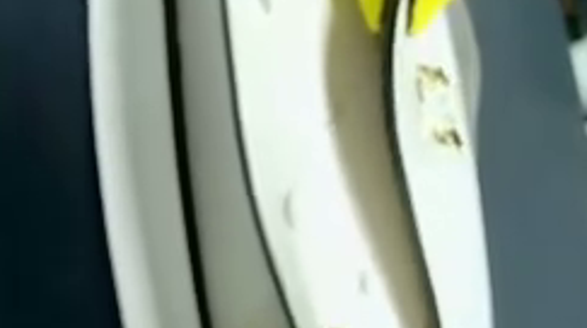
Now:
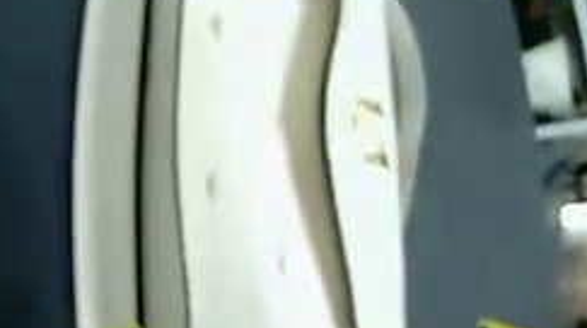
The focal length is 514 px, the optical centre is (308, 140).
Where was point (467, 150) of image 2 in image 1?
[525, 147]
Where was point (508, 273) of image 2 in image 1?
[565, 276]
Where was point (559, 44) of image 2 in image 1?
out of view
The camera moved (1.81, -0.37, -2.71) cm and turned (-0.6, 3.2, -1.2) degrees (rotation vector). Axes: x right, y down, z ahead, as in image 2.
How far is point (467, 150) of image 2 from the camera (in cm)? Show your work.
Match in image 1: (525, 147)
Lens distortion: too large to triangulate
Depth by eye ≈ 44.0 cm
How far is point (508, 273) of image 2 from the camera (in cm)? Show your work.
Match in image 1: (565, 276)
Lens distortion: too large to triangulate
Depth by eye ≈ 49.4 cm
